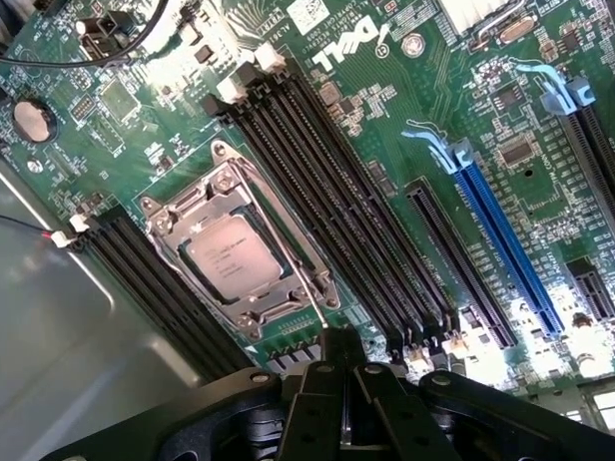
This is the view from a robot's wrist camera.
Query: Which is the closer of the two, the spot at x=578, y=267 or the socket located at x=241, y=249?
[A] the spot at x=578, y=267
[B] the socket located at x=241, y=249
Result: A
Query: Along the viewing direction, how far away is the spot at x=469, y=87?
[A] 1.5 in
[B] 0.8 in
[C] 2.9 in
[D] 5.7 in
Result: D
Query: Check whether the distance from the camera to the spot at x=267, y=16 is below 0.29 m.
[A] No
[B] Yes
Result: B
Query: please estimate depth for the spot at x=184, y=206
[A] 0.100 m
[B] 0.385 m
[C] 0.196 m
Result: C
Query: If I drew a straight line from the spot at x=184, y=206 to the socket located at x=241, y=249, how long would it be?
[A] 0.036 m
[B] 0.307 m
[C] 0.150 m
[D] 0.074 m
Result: A
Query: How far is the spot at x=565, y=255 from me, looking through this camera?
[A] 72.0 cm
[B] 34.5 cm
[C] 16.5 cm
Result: C
